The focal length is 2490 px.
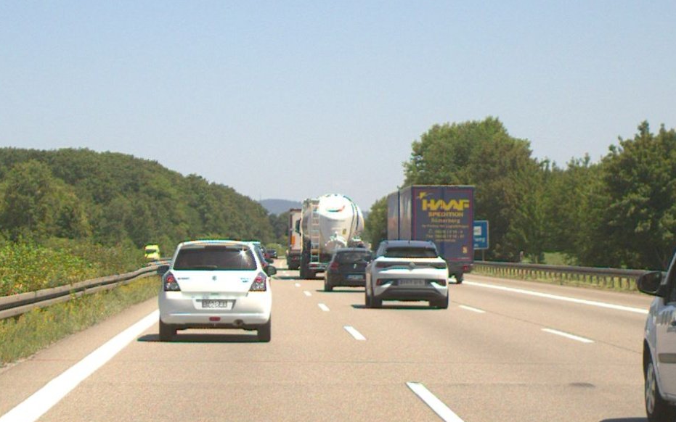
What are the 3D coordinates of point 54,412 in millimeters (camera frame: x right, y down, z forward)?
(-2501, 1770, 21843)

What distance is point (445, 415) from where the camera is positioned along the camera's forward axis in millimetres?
21937

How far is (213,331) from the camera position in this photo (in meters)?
35.9

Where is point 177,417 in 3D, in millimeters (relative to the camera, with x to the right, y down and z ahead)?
(-1377, 1761, 21328)

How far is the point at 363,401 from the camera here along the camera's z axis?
23.8 metres

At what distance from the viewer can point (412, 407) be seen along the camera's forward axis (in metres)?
23.1

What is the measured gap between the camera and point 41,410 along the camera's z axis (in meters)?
22.0

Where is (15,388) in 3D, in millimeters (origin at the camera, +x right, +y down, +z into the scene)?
(-3318, 1812, 25503)

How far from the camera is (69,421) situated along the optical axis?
20922mm

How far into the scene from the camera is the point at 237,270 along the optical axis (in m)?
35.3

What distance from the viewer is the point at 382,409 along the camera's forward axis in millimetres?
22582

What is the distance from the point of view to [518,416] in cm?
2172
